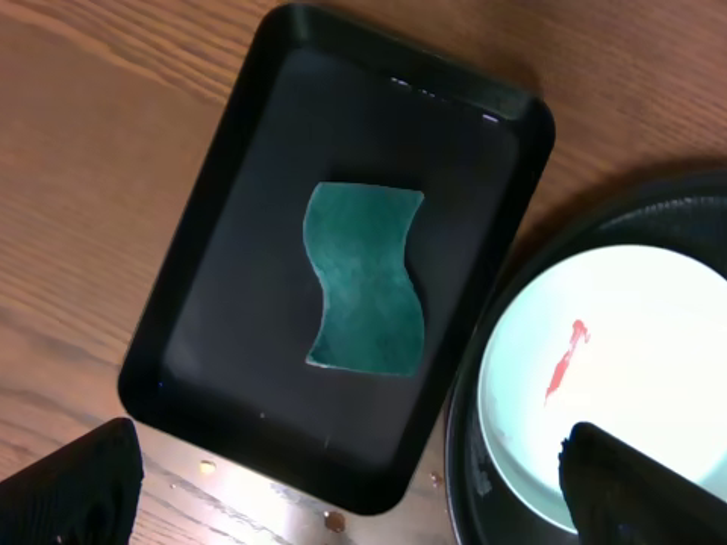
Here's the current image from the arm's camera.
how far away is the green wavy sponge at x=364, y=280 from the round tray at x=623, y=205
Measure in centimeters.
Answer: 17.1 cm
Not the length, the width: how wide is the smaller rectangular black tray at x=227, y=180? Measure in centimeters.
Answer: 19.3 cm
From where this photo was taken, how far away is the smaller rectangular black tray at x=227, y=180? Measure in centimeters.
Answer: 32.8 cm
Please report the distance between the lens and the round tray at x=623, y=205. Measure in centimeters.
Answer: 30.9 cm
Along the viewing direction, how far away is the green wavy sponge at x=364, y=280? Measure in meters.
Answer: 0.300 m
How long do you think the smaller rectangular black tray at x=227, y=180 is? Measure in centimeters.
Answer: 27.4 cm
